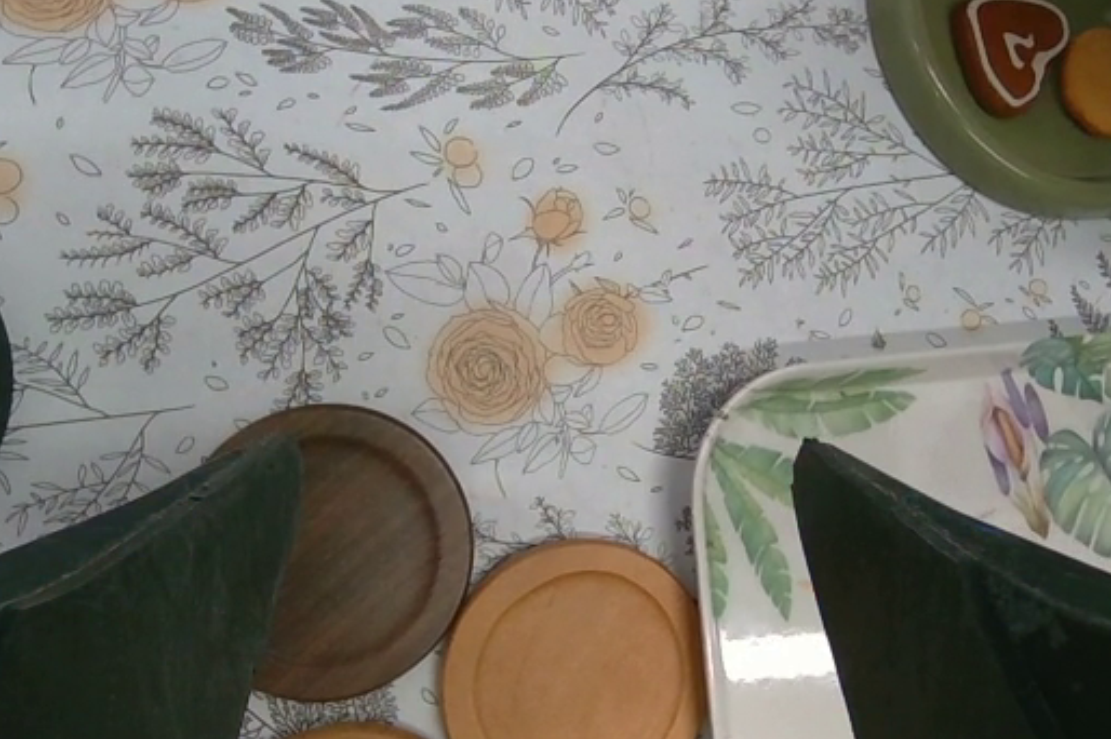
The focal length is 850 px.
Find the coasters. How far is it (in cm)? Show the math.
Location: (571, 675)
Endpoints: (440, 693), (701, 669)
Apparent span = sqrt((701 - 440)^2 + (693 - 669)^2) = 262 px
Physical span ≈ 8.5 cm
Depth = focal length * physical span / apparent span = 850 * 8.5 / 262 = 27.6 cm
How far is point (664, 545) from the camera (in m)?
0.287
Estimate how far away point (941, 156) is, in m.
0.319
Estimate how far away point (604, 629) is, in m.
0.274
